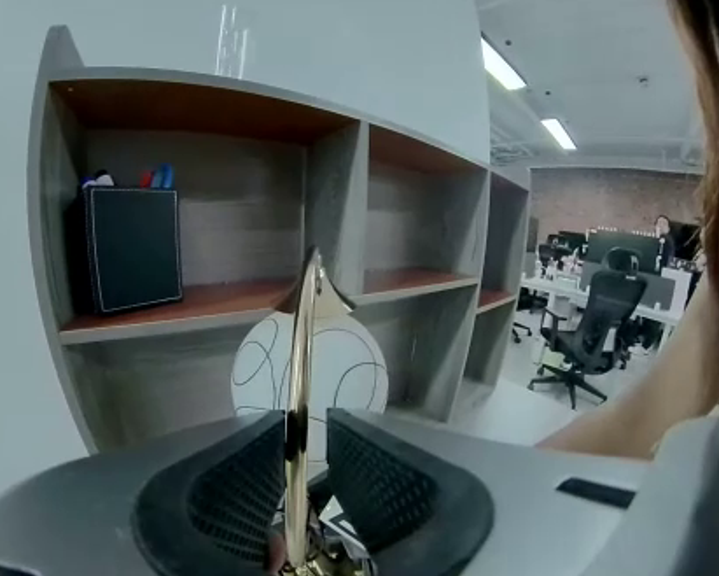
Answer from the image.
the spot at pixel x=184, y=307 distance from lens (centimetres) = 20.8
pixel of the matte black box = x=135, y=249
